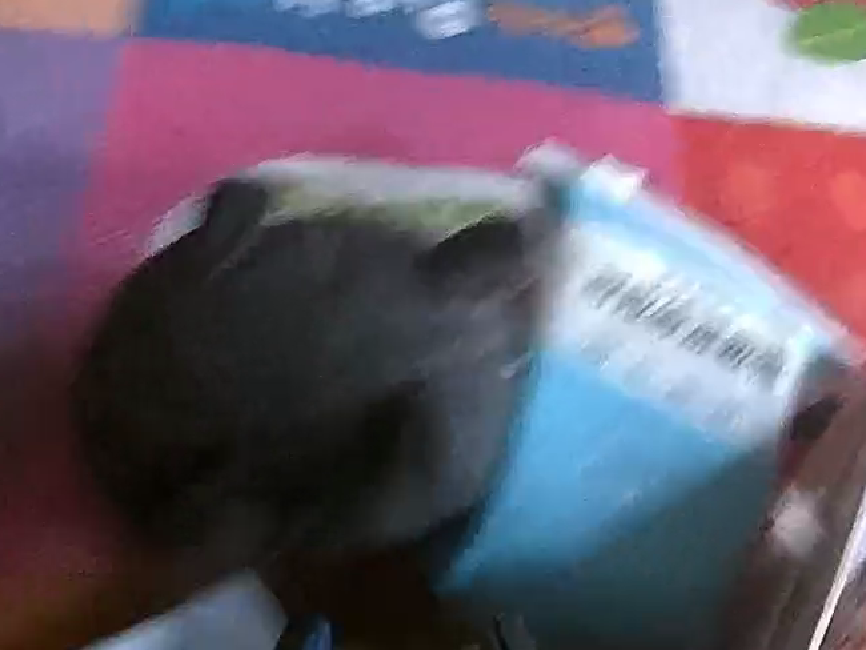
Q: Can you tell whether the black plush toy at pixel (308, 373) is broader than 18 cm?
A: no
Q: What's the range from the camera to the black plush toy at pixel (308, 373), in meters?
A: 0.176 m
